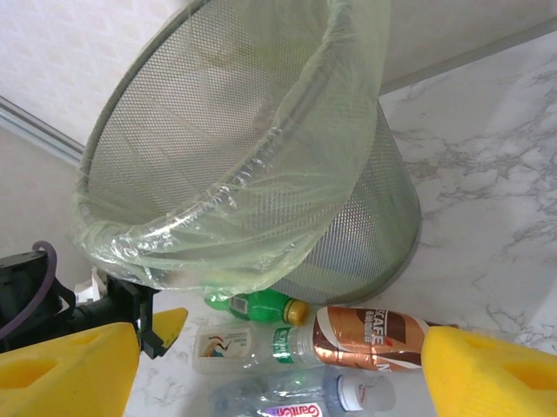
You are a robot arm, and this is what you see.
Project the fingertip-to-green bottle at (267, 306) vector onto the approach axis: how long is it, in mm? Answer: 259 mm.
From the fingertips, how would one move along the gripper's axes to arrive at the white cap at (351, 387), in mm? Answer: Right 68 mm, down 218 mm, forward 158 mm.
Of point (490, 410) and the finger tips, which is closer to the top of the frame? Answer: The finger tips.
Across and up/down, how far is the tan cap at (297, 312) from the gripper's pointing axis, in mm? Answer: Right 19 mm, down 201 mm.
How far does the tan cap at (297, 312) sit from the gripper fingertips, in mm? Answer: 317 mm.
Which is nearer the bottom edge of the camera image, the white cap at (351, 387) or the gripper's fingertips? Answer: The white cap at (351, 387).
